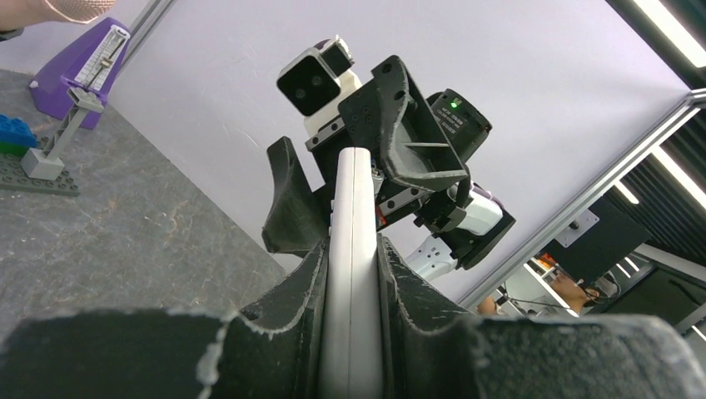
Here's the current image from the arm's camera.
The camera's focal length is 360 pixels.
How far is pixel (241, 70) from the white remote control @ (354, 207), in cm? Number only. -> 81
Between the white remote control @ (354, 207) and pixel (20, 312), what's closest to the camera? -> white remote control @ (354, 207)
What's the depth to pixel (523, 209), in cm? Number only. -> 84
distance camera pixel (572, 135)
(Unit: cm) Number only. -> 81
